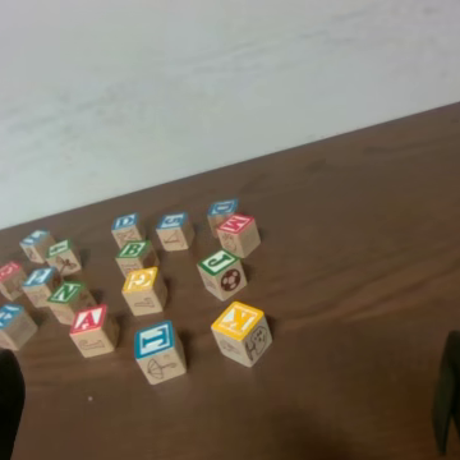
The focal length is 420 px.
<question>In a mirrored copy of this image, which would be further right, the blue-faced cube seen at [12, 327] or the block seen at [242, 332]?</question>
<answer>the blue-faced cube</answer>
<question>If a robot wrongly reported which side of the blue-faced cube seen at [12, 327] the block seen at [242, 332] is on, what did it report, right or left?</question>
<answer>left</answer>
